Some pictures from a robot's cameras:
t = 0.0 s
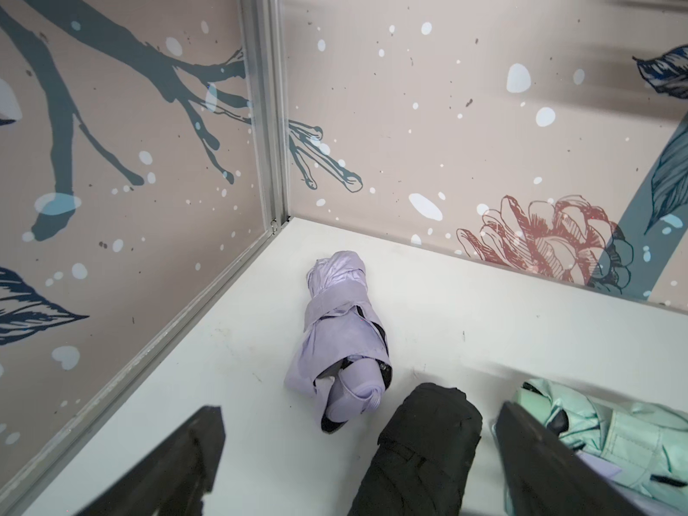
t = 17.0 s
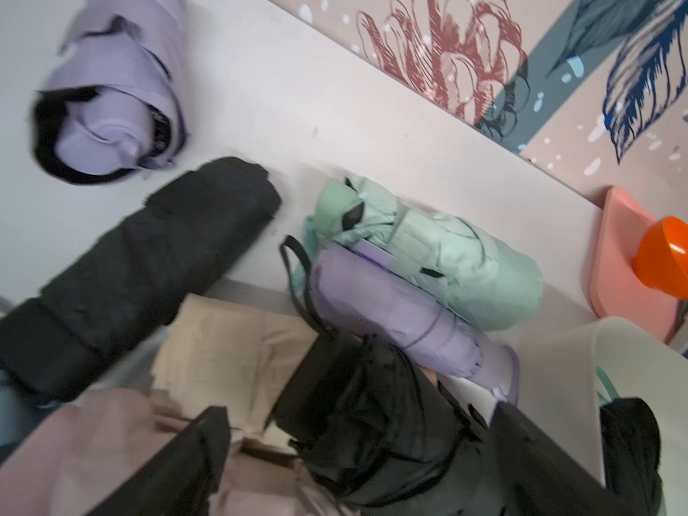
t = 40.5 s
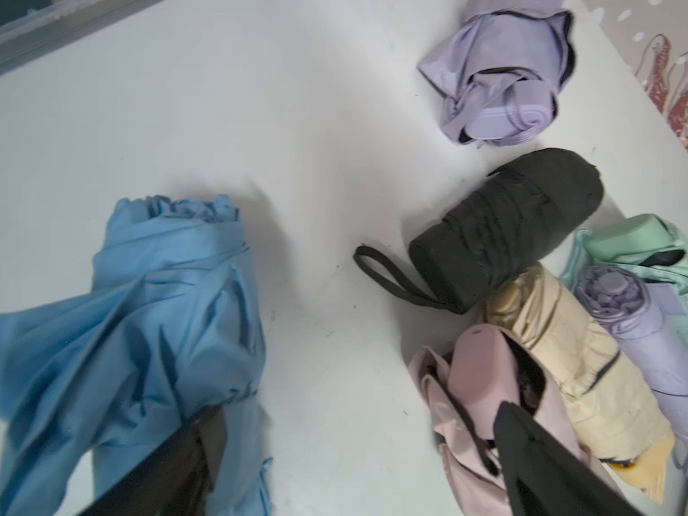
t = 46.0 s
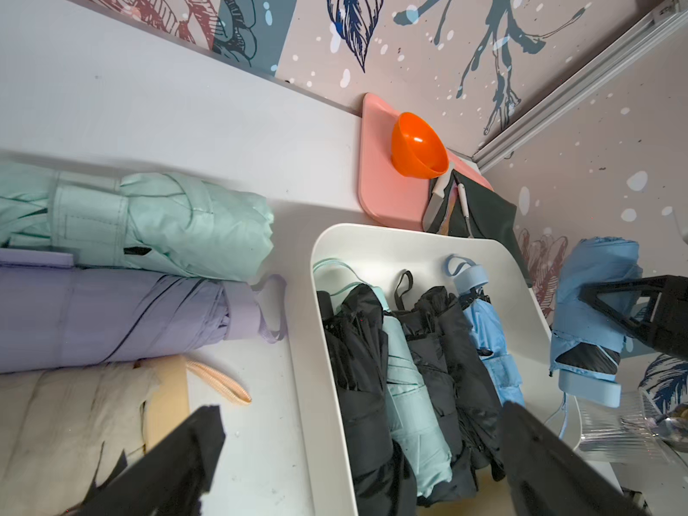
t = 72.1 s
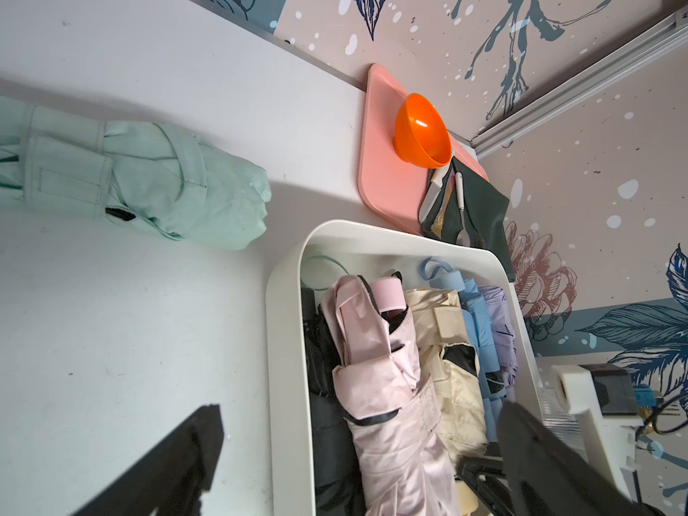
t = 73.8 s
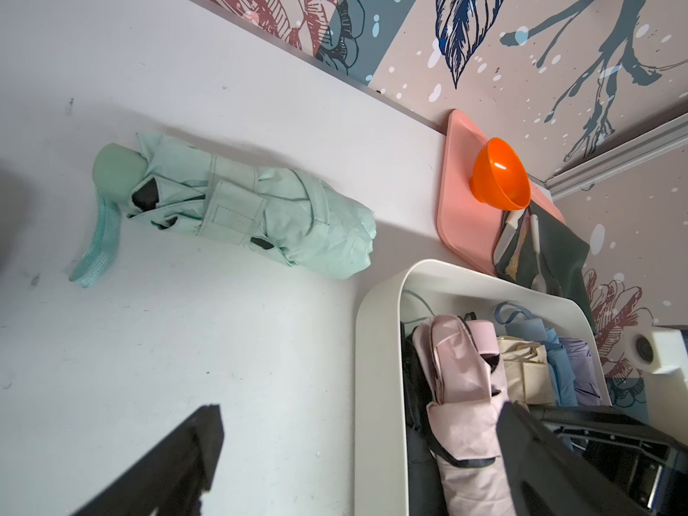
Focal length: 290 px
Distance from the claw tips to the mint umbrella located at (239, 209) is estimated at 14.4 centimeters.
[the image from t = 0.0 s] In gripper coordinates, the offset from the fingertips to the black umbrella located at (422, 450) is 4.4 centimeters to the right, 12.7 centimeters down and 6.4 centimeters forward.
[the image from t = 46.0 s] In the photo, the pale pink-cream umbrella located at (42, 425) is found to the left of the gripper.
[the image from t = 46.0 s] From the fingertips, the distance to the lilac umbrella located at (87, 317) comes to 15.7 centimeters.
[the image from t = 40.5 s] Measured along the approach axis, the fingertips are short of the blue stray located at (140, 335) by 1.1 centimeters.
